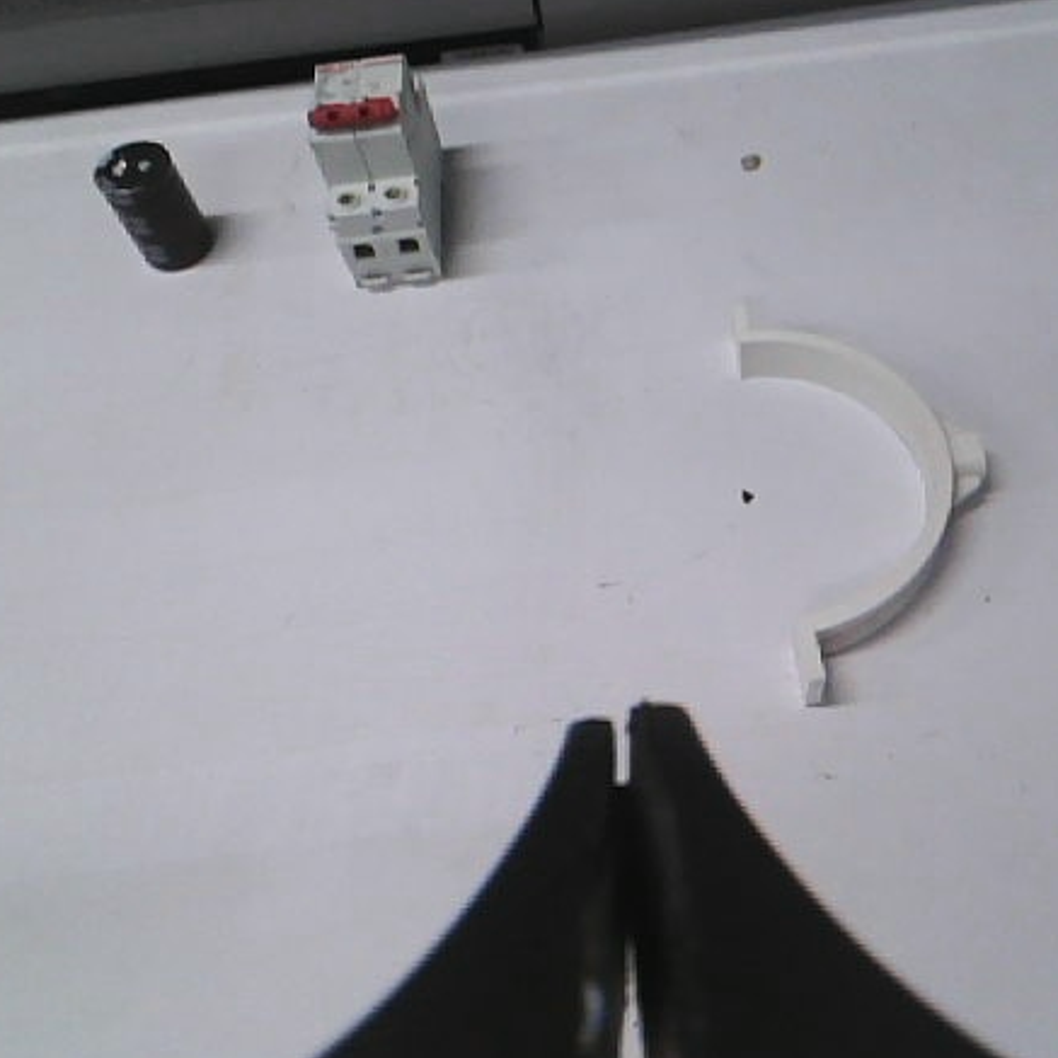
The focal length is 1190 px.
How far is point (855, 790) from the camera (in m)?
0.352
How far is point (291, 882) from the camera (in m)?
0.354
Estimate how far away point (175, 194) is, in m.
0.477
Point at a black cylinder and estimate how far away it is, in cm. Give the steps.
Location: (136, 175)
Opposite edges: (124, 226), (184, 186)
Span in pixels = √((184 - 124)² + (226 - 186)²) = 72 px
Real span ≈ 2.9 cm
Distance from the camera = focal length · real span / span in pixels = 1190 · 2.9 / 72 = 47.9 cm
